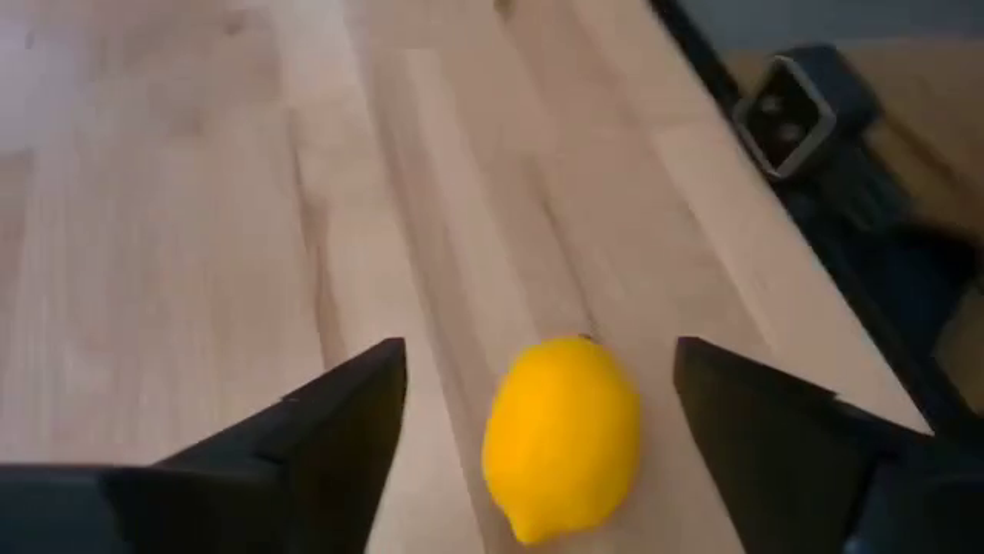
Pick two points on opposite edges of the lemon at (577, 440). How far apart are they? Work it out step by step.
Physical size ≈ 5.2 cm
Edges: (483, 440), (640, 440)
Apparent size = 640 - 483 = 157 px
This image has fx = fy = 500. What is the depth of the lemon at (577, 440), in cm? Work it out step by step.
Depth = focal length * physical size / apparent size = 500 * 5.2 / 157 = 16.6 cm
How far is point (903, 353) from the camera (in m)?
0.211
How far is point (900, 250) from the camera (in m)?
0.234
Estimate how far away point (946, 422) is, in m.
0.198
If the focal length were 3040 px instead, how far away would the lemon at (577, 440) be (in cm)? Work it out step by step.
Depth = focal length * physical size / apparent size = 3040 * 5.2 / 157 = 100.7 cm
